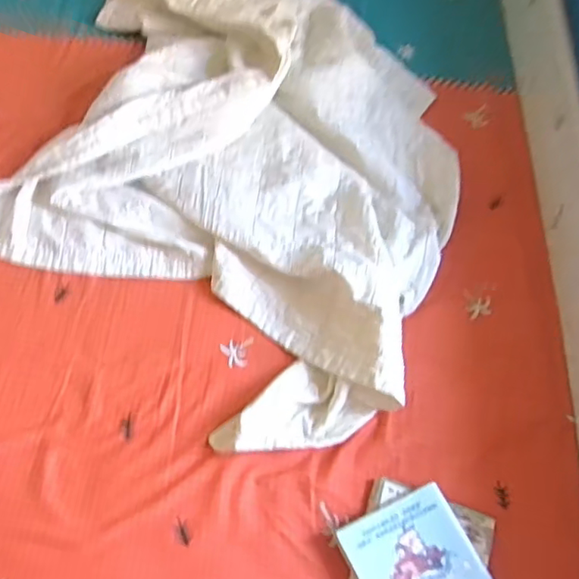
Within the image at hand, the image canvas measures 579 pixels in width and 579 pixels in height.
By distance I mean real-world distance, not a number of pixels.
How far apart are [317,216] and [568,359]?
0.48m

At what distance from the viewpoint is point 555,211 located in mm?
1129

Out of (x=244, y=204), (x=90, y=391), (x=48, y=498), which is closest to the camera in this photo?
(x=48, y=498)

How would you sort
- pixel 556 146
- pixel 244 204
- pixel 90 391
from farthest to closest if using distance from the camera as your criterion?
pixel 556 146 → pixel 244 204 → pixel 90 391

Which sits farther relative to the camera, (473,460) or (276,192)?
(276,192)

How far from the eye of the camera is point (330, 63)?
1162 millimetres

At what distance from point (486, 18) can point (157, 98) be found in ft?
2.63

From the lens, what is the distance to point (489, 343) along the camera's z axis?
1014 millimetres

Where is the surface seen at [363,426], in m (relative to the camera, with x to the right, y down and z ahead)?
(0.111, 0.216, 0.913)

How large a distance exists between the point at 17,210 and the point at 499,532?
0.95 m

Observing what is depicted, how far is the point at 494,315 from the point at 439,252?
0.14m

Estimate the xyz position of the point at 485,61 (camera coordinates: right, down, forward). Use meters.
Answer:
(0.409, -0.488, 1.323)

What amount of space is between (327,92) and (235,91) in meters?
0.18

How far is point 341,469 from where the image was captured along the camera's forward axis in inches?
34.97

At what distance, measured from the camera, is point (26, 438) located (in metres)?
0.82

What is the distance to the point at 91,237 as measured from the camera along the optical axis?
0.98 m

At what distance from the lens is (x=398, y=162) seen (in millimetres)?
1148

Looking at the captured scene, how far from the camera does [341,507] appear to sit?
2.840 ft

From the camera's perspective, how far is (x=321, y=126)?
1.14m

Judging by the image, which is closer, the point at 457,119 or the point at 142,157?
the point at 142,157

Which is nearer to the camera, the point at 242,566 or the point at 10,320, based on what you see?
the point at 242,566

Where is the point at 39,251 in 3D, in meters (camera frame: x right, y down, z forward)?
(-0.445, -0.068, 0.962)

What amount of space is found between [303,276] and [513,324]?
14.45 inches
